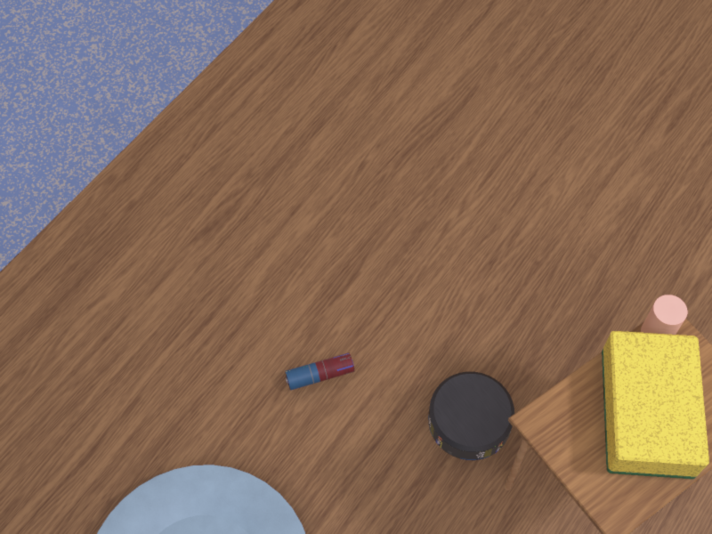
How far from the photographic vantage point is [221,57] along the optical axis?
128.5 centimetres

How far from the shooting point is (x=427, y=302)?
1.120 meters

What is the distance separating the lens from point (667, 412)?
804 mm

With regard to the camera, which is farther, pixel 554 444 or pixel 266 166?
pixel 266 166

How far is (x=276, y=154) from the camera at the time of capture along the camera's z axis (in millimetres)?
1215

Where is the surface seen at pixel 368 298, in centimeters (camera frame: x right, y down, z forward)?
(1.3, 3.4, 112.3)

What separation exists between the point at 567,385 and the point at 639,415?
7.2 cm

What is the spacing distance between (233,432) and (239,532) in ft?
0.343

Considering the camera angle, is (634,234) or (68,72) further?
(68,72)

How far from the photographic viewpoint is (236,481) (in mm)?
1012

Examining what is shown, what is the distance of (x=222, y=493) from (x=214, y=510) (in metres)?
0.018

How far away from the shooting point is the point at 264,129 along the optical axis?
48.51 inches

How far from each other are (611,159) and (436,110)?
0.215 meters

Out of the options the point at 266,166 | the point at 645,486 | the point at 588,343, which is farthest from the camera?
the point at 266,166

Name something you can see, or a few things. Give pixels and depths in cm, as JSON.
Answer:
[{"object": "cylinder", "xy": [665, 316], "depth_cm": 83.6}, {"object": "sponge", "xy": [653, 405], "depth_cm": 80.7}]

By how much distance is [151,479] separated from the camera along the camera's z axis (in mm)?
1012

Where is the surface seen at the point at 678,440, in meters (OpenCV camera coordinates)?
(0.249, 0.134, 0.793)

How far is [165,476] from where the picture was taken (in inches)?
39.90
